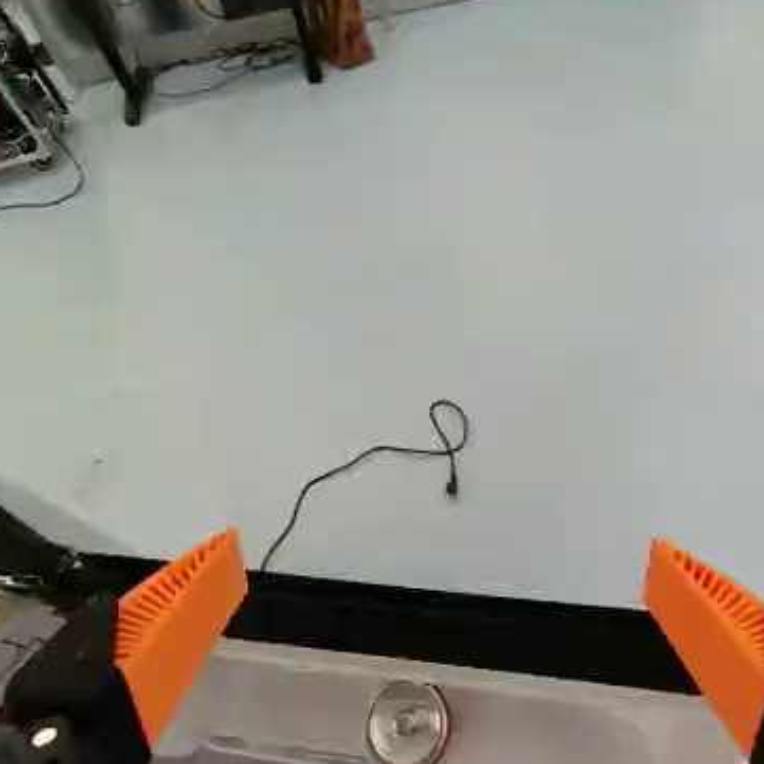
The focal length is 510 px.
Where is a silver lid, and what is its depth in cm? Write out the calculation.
Pixel: (409, 712)
Edge pixels: (367, 730), (449, 730)
Size in the image = 449 - 367 = 82 px
Physical size ~ 5.2 cm
Distance from the camera = focal length * physical size / size in the image = 510 * 5.2 / 82 = 32.3 cm
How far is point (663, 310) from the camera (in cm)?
149.8
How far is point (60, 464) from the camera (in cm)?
136.7
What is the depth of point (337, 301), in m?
1.627
